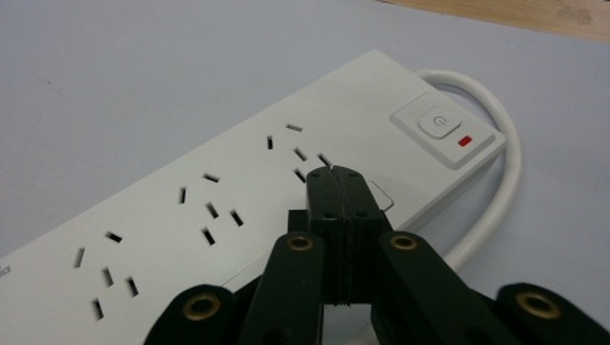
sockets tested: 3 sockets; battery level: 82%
**distance camera the switch at (439, 125)
I need it in inches. No need to be exact.**
5 in

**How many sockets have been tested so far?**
3 sockets

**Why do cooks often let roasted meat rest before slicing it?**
Resting helps the meat keep more of its juices when it is cut.

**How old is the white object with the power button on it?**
The photo can't show how old it is.

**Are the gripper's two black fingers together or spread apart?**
Together

**Need depth of the power strip at (216, 209) from the camera. I need it in inches. No need to be exact.**
5 in

**Please give distance of point (138, 56) from point (294, 20). I need it in inches. No need to be exact.**
5 in

**How far back from the lens is point (258, 124) in inches? No need to be exact.**
6 in

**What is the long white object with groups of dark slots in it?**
It is a power strip.

